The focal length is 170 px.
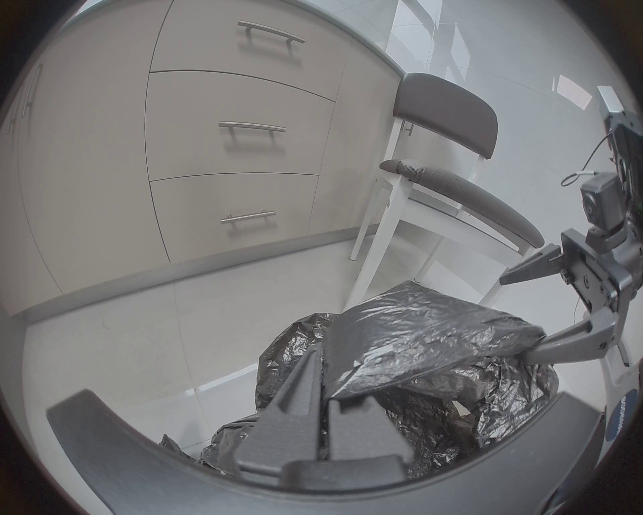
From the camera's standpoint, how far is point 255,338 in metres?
0.40

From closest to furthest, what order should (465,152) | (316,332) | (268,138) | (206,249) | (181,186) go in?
1. (316,332)
2. (181,186)
3. (268,138)
4. (206,249)
5. (465,152)

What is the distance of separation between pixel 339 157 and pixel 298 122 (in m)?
0.19

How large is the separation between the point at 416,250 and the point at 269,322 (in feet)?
3.21

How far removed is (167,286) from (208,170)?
389mm

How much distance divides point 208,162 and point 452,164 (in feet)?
3.80

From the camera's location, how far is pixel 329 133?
0.44 m

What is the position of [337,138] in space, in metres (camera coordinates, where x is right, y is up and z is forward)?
(0.048, 0.366, 0.465)

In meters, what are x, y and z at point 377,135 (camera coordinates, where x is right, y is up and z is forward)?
(0.210, 0.455, 0.548)

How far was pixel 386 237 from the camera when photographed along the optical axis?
0.31 metres

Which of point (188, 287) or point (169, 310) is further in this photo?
point (188, 287)

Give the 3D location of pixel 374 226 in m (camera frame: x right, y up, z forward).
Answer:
(0.301, 0.183, 0.955)

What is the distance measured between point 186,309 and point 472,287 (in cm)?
139.0

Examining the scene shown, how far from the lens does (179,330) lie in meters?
0.35

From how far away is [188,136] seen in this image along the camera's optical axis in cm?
24.9

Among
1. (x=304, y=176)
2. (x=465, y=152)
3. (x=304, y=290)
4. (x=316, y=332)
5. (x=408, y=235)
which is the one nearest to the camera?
(x=316, y=332)

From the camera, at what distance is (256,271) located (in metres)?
0.59

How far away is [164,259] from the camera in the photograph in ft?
1.17

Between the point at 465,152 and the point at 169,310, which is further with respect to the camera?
the point at 465,152

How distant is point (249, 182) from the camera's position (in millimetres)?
400

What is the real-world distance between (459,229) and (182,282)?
2.434 feet

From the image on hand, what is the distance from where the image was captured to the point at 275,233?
1.801ft

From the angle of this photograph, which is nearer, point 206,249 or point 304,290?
point 206,249
